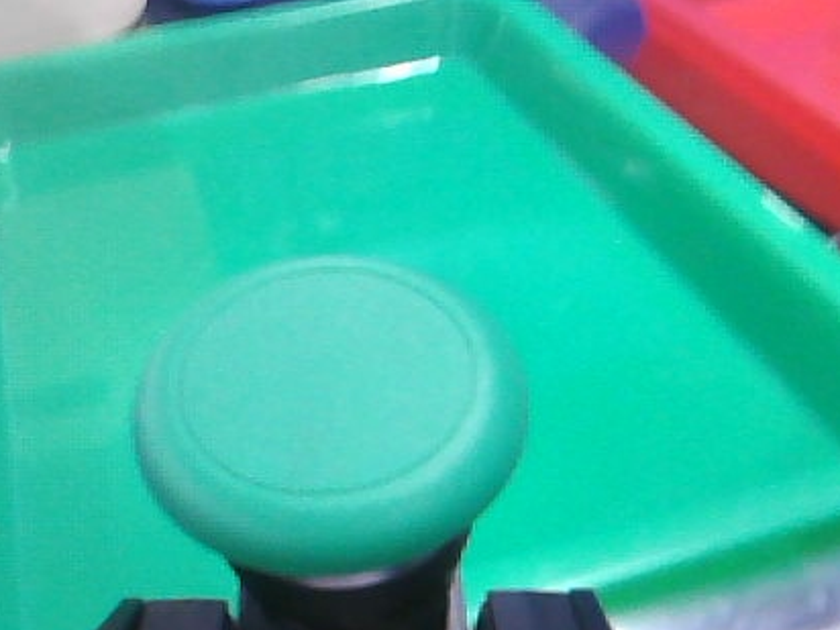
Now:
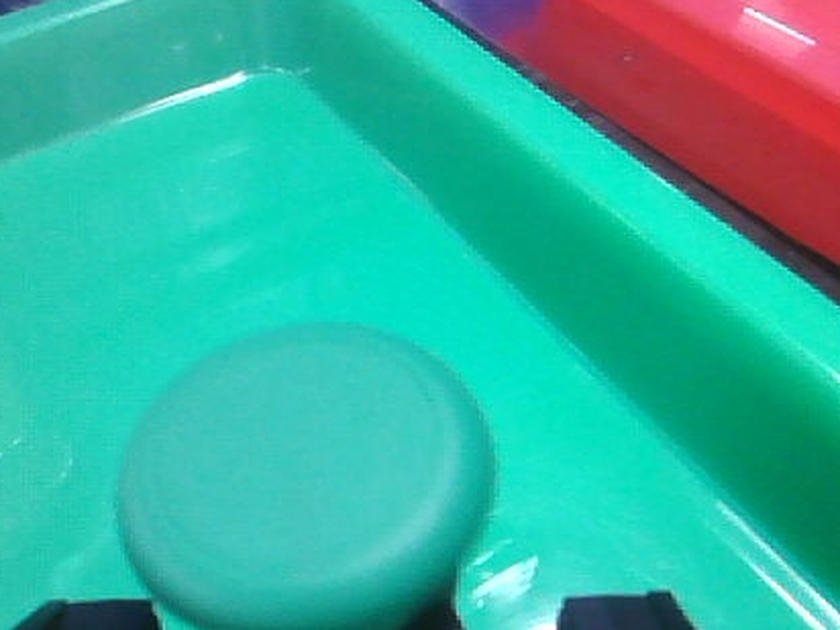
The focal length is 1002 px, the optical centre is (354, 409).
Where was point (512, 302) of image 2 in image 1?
[584, 192]
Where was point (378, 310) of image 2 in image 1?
[502, 188]
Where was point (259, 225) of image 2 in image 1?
[437, 140]
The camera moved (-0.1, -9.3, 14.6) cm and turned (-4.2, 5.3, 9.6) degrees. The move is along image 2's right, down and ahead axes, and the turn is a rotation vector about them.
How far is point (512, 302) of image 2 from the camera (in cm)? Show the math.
In image 1: (584, 192)
Lens distortion: small
Corrected for the turn = (584, 192) rotated by (4.2, -5.3, -9.6) degrees = (447, 90)
Disparity in y = 90 − 302 = -212 px
Pixels from centre = 90 − 409 = -319 px
Depth = (focal length × move down − pixels from centre × move ahead) ÷ disparity = (1002 × (-9.3) − (-319) × 14.6) ÷ (-212) = (-9318.6 − (-4657.4)) ÷ (-212) = -4661.2 ÷ (-212) = 22.0 cm
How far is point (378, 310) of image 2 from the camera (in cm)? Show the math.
In image 1: (502, 188)
Lens distortion: small
Corrected for the turn = (502, 188) rotated by (4.2, -5.3, -9.6) degrees = (365, 98)
Disparity in y = 98 − 310 = -212 px
Pixels from centre = 98 − 409 = -311 px
Depth = (focal length × move down − pixels from centre × move ahead) ÷ disparity = (1002 × (-9.3) − (-311) × 14.6) ÷ (-212) = (-9318.6 − (-4540.6)) ÷ (-212) = -4778 ÷ (-212) = 22.5 cm
